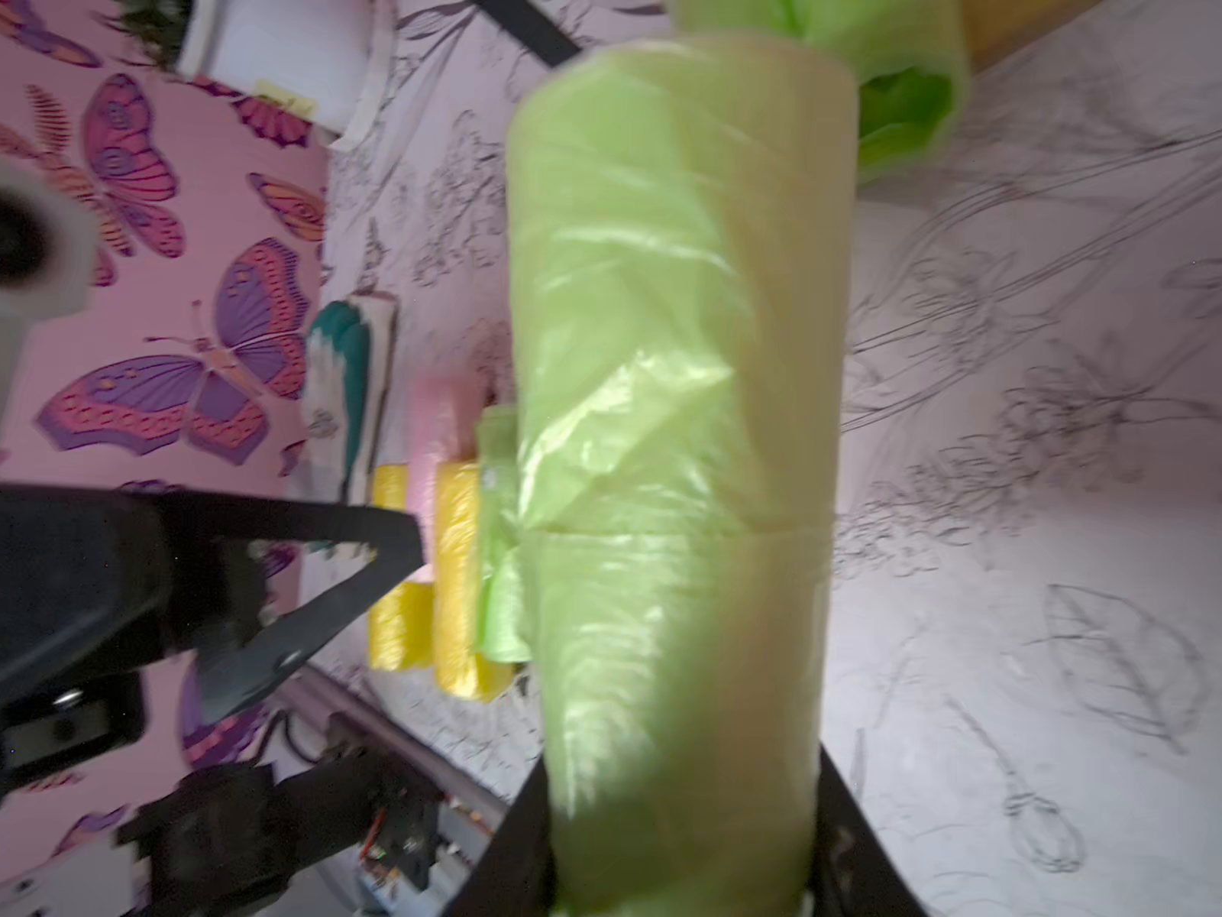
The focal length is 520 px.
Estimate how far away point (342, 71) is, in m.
0.517
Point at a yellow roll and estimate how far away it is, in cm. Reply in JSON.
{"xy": [467, 673], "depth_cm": 31.0}
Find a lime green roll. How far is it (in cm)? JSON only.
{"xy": [681, 150], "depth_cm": 6.0}
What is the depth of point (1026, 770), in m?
0.173
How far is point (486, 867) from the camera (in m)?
0.063
